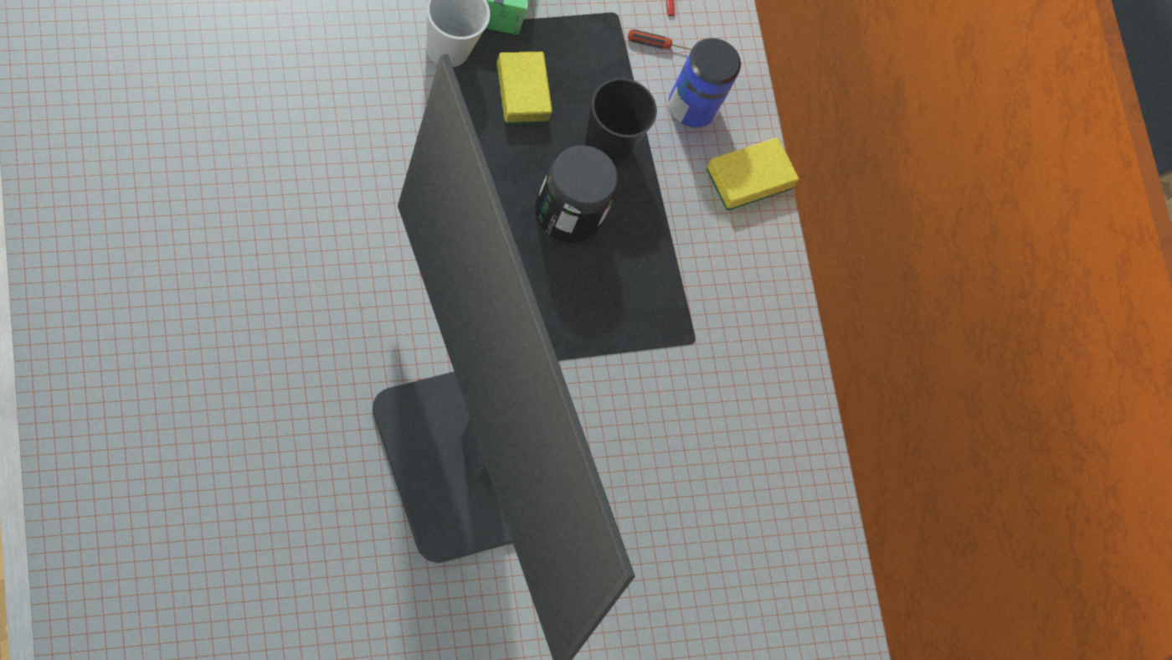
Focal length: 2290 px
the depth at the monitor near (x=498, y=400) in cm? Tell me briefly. It's about 246 cm away.
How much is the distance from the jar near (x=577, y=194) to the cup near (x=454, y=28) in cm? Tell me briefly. Straight line: 32 cm.
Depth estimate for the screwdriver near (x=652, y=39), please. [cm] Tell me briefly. 295 cm.
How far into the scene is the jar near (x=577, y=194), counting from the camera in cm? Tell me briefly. 274 cm from the camera.
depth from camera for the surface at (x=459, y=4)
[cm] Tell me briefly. About 286 cm from the camera.
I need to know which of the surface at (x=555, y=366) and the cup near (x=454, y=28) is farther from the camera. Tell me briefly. The more distant is the cup near (x=454, y=28).
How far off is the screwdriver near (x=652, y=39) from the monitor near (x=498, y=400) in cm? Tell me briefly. It's about 69 cm.
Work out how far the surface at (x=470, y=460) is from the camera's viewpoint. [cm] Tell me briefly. Around 268 cm.
